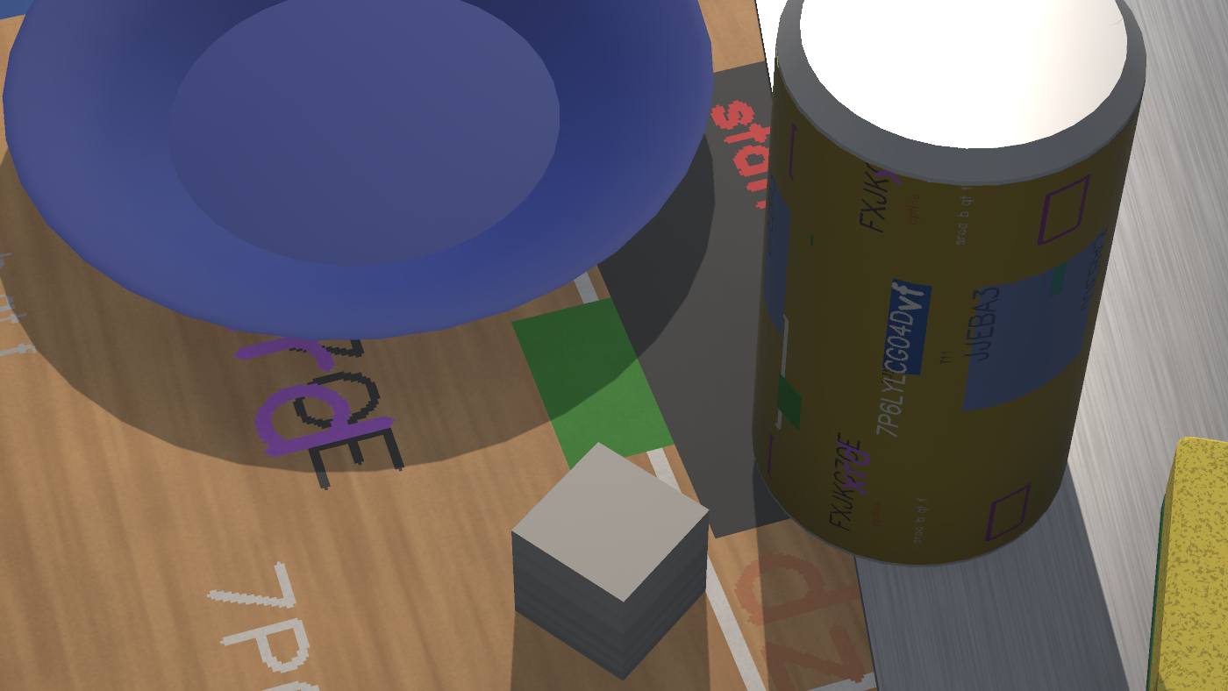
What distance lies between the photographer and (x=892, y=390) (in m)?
0.52

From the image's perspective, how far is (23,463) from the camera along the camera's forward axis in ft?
1.94

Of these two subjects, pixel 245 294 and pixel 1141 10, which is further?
pixel 1141 10

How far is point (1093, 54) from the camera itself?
49.3 cm

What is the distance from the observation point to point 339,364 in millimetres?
608

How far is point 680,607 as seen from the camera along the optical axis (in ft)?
1.84

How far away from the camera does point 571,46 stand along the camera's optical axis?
26.03 inches

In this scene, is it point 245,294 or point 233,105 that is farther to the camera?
point 233,105

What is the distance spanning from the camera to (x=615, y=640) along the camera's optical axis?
0.55 metres

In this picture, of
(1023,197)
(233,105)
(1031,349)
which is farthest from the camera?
(233,105)

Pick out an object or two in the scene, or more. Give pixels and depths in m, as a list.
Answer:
- block [610,560]: 0.541 m

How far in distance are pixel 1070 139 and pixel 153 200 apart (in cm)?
23.4

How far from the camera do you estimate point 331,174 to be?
0.64 metres

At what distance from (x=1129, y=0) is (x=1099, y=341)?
0.360 feet

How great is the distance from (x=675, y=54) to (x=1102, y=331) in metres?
0.12

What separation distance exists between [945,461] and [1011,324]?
4.0cm

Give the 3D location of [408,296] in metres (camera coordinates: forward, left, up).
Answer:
(0.603, 0.044, 0.011)

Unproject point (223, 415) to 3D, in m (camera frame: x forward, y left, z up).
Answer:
(0.599, 0.084, -0.015)
